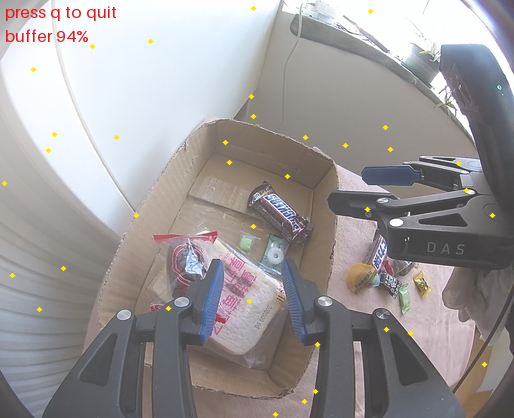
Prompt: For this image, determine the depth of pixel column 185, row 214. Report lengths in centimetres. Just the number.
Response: 21.8

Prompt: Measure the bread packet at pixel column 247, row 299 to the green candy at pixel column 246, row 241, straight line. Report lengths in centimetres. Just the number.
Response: 7.0

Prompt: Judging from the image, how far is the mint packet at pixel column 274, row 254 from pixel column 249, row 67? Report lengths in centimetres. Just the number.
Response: 47.3

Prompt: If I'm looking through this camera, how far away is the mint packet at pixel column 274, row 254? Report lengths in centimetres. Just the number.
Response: 21.1

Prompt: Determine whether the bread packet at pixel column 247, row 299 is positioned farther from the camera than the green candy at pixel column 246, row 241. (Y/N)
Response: N.

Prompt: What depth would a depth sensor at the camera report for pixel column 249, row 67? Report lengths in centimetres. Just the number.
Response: 41.3

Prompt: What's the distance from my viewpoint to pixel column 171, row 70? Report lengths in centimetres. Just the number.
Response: 16.4

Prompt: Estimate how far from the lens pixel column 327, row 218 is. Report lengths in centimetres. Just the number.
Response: 20.1

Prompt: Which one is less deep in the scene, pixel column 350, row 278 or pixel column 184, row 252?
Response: pixel column 184, row 252

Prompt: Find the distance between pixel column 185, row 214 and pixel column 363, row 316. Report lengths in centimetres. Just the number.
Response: 20.2

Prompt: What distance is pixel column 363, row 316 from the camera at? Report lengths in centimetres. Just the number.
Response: 6.7

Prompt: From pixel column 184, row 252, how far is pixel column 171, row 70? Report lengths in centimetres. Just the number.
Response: 19.6

